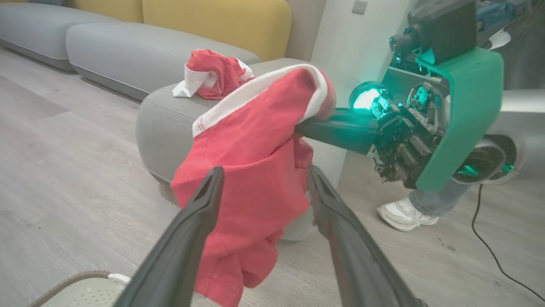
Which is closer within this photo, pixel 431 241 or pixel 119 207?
pixel 119 207

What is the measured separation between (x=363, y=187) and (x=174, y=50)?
1120mm

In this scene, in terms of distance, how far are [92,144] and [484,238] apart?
168.7cm

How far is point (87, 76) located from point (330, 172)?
1.674 metres

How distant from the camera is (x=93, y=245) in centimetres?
53.7

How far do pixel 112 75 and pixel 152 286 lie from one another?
1.514m

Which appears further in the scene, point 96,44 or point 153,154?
point 96,44

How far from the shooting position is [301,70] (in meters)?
0.158

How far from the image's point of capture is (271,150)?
0.167 m

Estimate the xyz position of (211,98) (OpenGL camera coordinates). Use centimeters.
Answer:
(-15.5, 12.6, -54.6)

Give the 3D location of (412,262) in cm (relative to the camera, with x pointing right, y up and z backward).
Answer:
(46.8, -38.2, -66.1)

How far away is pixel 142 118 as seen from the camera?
57.0cm

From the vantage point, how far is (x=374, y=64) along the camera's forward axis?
5.128ft

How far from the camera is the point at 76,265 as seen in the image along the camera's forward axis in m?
0.489

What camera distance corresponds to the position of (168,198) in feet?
2.319

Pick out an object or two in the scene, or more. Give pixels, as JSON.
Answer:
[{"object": "black cable", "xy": [489, 251]}]

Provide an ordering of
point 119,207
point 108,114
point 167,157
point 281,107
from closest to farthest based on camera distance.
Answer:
point 281,107
point 167,157
point 119,207
point 108,114

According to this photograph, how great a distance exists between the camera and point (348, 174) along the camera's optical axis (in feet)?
3.297
